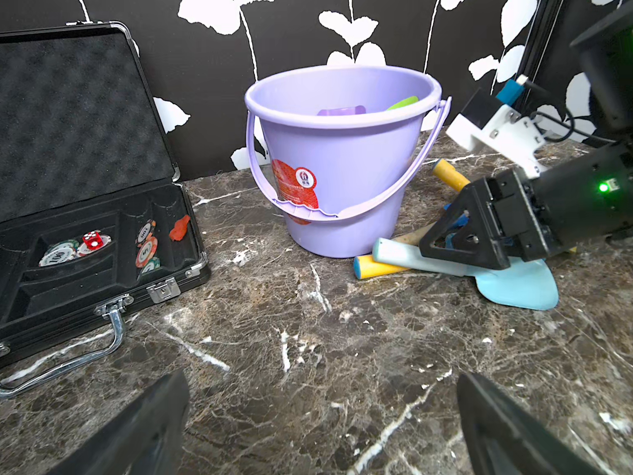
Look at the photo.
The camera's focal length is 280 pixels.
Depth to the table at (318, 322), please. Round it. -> 29 cm
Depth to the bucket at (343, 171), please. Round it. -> 26 cm
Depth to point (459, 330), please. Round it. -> 28 cm
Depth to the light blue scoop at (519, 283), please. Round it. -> 31 cm
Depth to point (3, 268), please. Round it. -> 35 cm
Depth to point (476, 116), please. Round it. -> 24 cm
